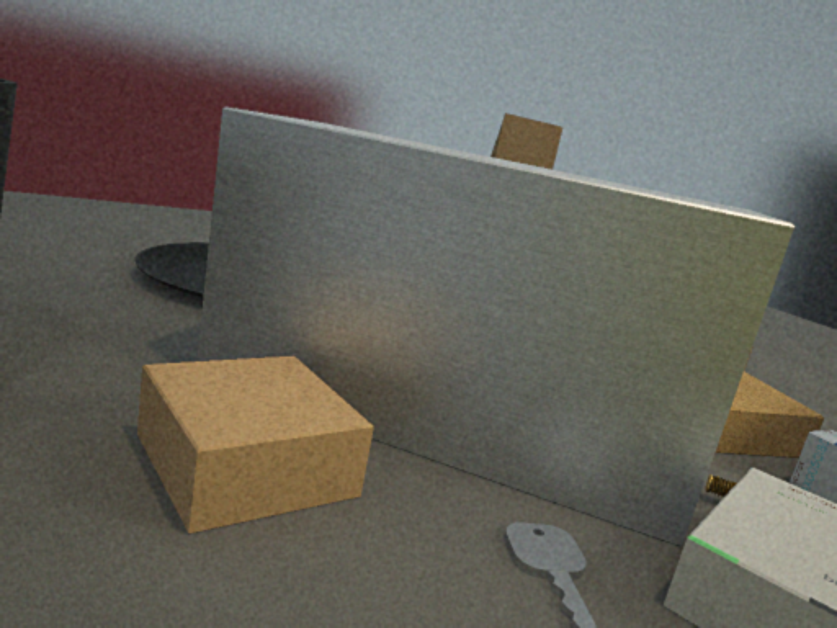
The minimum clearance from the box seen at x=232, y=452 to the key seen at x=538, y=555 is 5.1 cm.
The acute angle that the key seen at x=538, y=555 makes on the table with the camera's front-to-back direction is 11 degrees.
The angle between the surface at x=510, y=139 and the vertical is 0 degrees.
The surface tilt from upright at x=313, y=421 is 90 degrees.
